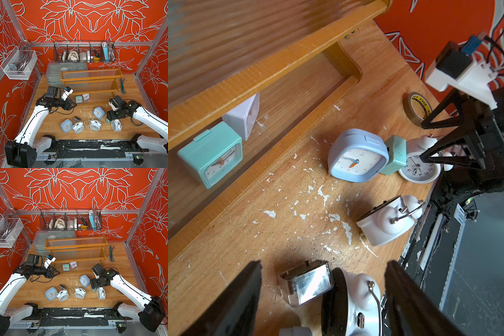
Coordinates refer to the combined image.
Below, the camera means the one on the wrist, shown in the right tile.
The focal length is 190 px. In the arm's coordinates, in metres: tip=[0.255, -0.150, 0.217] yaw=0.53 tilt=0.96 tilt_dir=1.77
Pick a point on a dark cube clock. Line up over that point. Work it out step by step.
Dark cube clock: at (304, 283)
Going straight down, the gripper lands at: (261, 257)
Offset right in the image ≈ 0.045 m
Offset up in the image ≈ -0.025 m
Image right, in the arm's axes = (cos(yaw), sin(yaw)) = (cos(0.53), sin(0.53)) = (0.863, 0.506)
Image up, in the arm's axes = (-sin(yaw), cos(yaw)) = (-0.506, 0.863)
Move = offset right × image right + offset up × image up = 0.045 × (0.863, 0.506) + (-0.025) × (-0.506, 0.863) = (0.051, 0.001) m
Target = tip + move = (0.255, -0.150) + (0.051, 0.001) = (0.306, -0.149) m
Length of the move = √(0.051² + 0.001²) = 0.051 m
Already lined up (within 0.02 m)? 0.051 ≥ 0.02, so no
